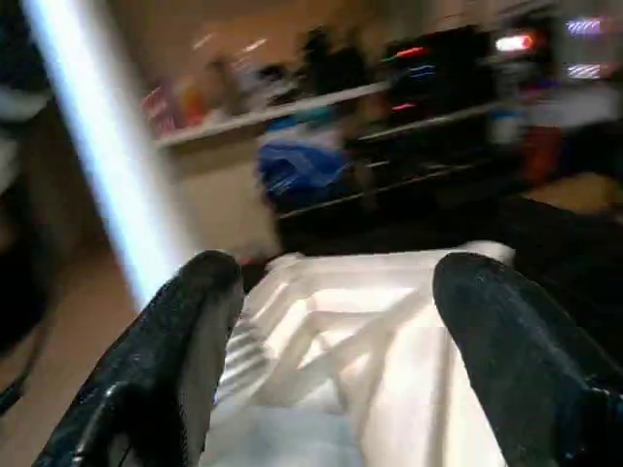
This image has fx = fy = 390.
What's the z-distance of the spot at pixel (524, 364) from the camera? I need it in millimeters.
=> 70 millimeters
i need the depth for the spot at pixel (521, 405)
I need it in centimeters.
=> 7.1 centimeters
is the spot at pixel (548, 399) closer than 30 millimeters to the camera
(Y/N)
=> N
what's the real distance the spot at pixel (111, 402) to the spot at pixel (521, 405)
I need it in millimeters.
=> 70 millimeters
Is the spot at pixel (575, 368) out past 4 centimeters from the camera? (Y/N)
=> Y
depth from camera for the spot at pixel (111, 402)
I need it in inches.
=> 2.0 inches
